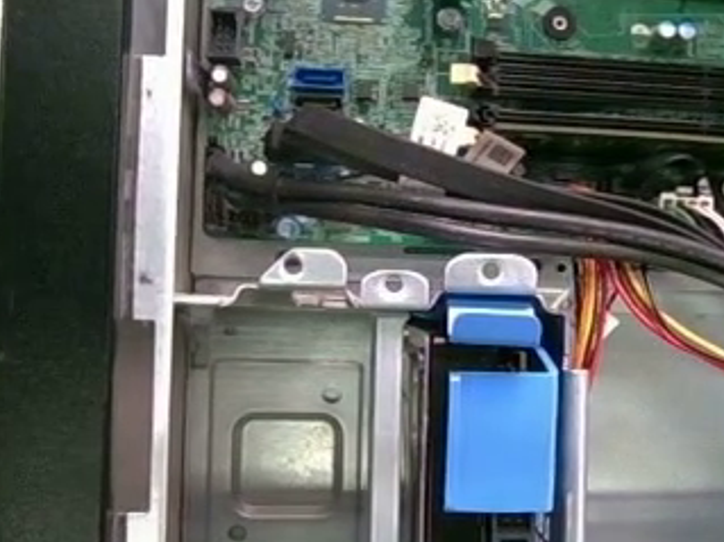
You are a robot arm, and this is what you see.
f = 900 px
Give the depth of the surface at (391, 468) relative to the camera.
Approx. 16.7 centimetres
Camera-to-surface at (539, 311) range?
Approx. 16.7 centimetres
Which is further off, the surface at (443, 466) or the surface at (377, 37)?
The surface at (377, 37)
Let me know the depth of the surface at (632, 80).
Approx. 30.1 centimetres
